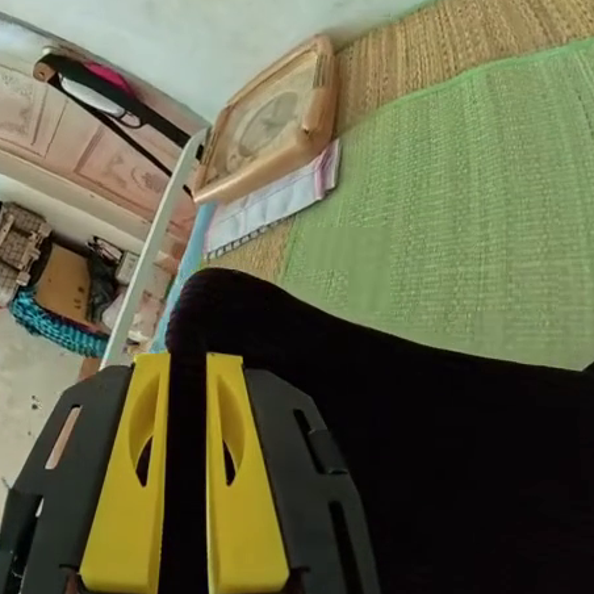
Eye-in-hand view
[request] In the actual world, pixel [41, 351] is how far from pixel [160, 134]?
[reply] 2.22 metres
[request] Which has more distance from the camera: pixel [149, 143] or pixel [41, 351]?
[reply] pixel [41, 351]
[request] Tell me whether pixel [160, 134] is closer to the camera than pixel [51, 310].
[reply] yes
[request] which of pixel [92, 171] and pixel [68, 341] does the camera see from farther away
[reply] pixel [68, 341]
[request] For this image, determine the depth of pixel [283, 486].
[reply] 0.07 metres
